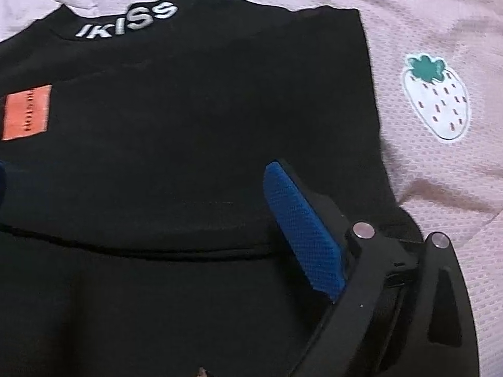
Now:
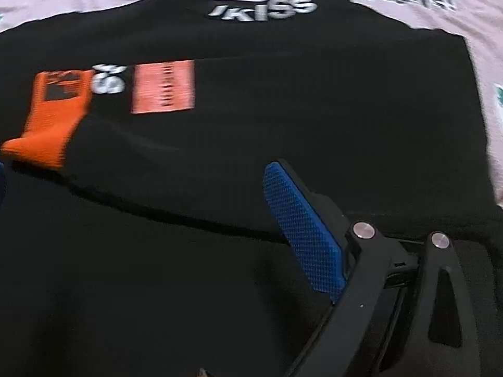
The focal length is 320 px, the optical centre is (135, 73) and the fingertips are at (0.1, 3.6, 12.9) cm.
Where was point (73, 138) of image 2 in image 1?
out of view
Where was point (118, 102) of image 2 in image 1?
out of view
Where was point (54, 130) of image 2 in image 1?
out of view
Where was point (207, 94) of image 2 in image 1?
[60, 116]
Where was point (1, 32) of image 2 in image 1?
out of view
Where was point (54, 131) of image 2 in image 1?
out of view
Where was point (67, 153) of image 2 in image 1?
out of view
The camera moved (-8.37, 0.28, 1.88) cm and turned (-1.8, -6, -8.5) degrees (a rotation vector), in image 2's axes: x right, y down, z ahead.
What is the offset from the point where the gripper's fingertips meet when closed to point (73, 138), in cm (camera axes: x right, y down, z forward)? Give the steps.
Same point in image 1: out of view, so can't triangulate
Depth by eye ≈ 20.0 cm
Right of the camera = (x − centre x) × depth / focal length = (73 − 135) × 20.0 / 320 = -3.9 cm
Down from the camera = (y − centre y) × depth / focal length = (138 − 73) × 20.0 / 320 = 4.1 cm
Offset = (right, down, depth) − fingertips = (-3.9, 4.1, 20.0) − (0.1, 3.6, 12.9) = (-4.0, 0.5, 7.1) cm
Is that point where the fingertips would close? no
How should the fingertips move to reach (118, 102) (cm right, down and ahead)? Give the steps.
Same point in image 1: out of view, so can't triangulate
Depth by eye ≈ 22.6 cm
Right of the camera = (x − centre x) × depth / focal length = (118 − 135) × 22.6 / 320 = -1.2 cm
Down from the camera = (y − centre y) × depth / focal length = (102 − 73) × 22.6 / 320 = 2.0 cm
Offset = (right, down, depth) − fingertips = (-1.2, 2.0, 22.6) − (0.1, 3.6, 12.9) = (-1.3, -1.6, 9.7) cm
Is that point where the fingertips would close? no
